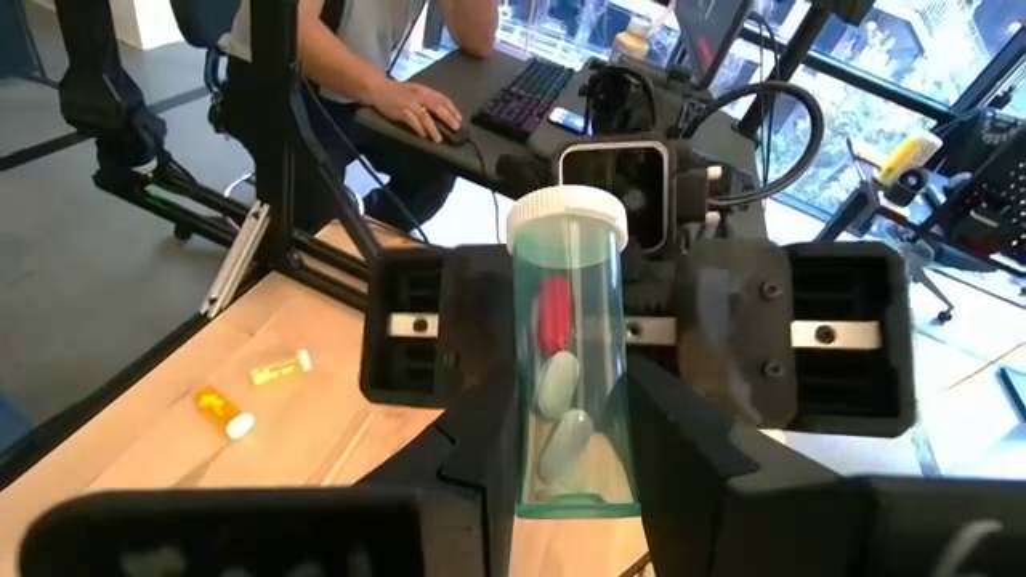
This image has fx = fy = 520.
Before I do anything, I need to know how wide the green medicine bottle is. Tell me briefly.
About 2.1 centimeters.
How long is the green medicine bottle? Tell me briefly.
Around 6.3 centimeters, longest side.
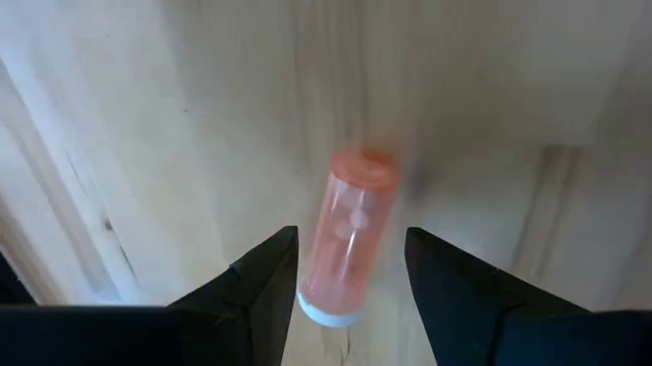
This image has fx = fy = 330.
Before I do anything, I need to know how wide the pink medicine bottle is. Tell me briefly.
About 2.1 centimeters.
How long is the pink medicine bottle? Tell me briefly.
Around 6.3 centimeters, longest side.
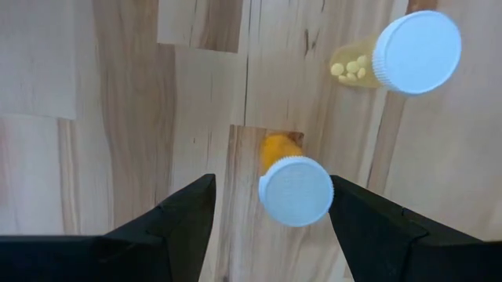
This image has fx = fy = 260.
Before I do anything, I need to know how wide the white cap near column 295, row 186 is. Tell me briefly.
About 2.6 centimeters.
